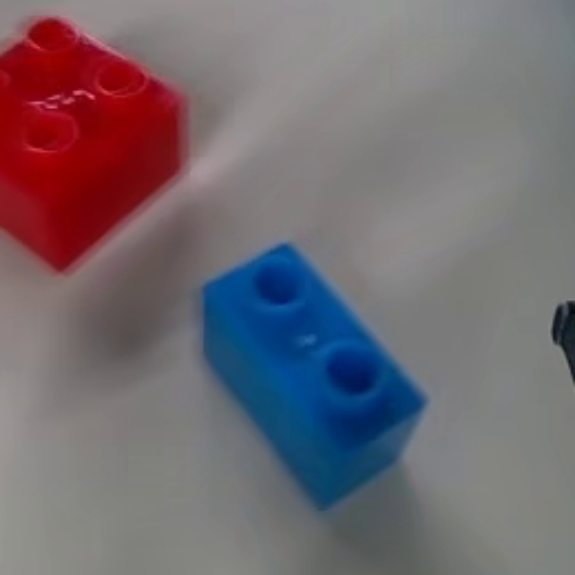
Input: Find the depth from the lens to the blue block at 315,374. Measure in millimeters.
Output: 117
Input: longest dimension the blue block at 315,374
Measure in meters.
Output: 0.036
